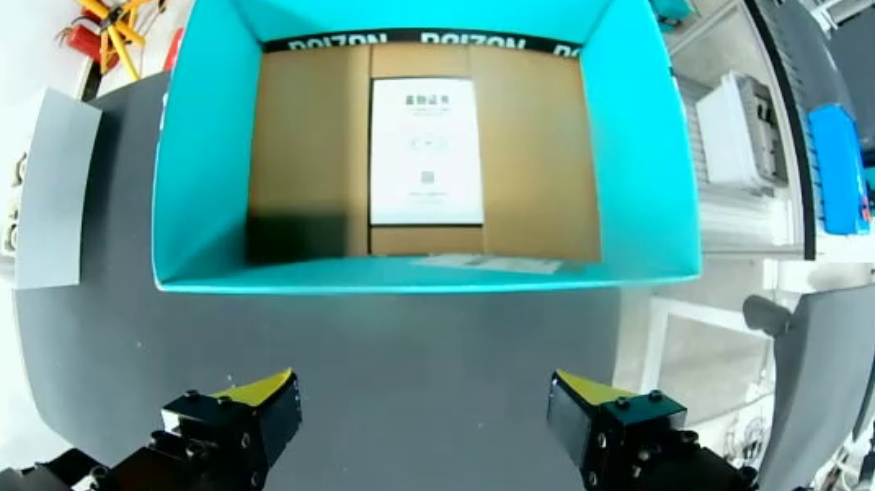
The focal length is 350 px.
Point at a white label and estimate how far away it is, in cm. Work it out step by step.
Position in the image: (426, 149)
Opposite edges: (371, 151), (479, 151)
Size in the image = 479 − 371 = 108 px
Actual size ≈ 11.3 cm
Depth = focal length × actual size / size in the image = 350 × 11.3 / 108 = 36.6 cm
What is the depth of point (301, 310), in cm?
34.9
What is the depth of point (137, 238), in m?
0.346
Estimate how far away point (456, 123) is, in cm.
34.9
